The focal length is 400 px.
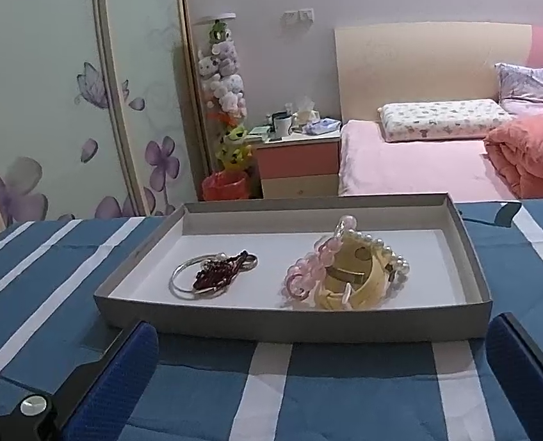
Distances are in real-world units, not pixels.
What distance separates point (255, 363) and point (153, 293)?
0.15 metres

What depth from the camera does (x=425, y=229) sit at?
0.42m

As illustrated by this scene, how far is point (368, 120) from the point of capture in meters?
2.18

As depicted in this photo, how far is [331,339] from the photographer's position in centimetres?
27.9

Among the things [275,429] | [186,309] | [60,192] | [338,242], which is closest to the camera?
[275,429]

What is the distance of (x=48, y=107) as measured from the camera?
120.2 centimetres

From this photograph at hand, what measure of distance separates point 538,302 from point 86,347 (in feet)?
1.30

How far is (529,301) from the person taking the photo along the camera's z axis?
27.7cm

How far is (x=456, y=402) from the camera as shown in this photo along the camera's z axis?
0.21 metres

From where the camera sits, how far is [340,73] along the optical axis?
2.12 m

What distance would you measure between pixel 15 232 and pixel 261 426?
61.6 centimetres

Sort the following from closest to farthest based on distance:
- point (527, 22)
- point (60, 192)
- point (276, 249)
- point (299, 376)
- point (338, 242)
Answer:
point (299, 376) < point (338, 242) < point (276, 249) < point (60, 192) < point (527, 22)

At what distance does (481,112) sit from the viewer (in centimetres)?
172.8

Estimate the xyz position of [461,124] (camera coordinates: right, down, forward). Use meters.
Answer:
(0.890, -0.455, 1.678)

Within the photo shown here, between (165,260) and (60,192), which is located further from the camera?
(60,192)

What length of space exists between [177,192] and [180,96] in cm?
57.1

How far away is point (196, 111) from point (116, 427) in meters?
2.46

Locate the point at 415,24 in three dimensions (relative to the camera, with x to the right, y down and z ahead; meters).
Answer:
(0.789, -1.113, 1.924)

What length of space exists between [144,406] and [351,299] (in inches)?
6.79

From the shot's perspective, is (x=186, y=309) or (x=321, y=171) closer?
(x=186, y=309)

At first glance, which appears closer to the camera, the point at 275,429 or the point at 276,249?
the point at 275,429

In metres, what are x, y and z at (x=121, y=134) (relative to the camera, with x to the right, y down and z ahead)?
(-0.671, -0.368, 1.633)

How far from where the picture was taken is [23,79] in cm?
106.6
